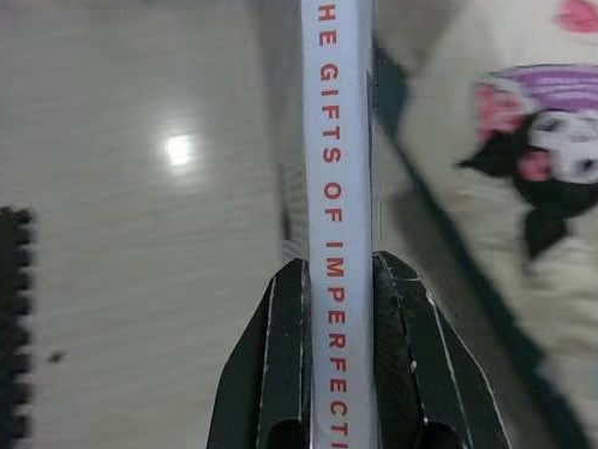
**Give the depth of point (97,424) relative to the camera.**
79.6 cm

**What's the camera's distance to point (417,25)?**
85.9 cm

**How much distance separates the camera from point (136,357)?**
84.3 cm

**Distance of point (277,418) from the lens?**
6.5 cm

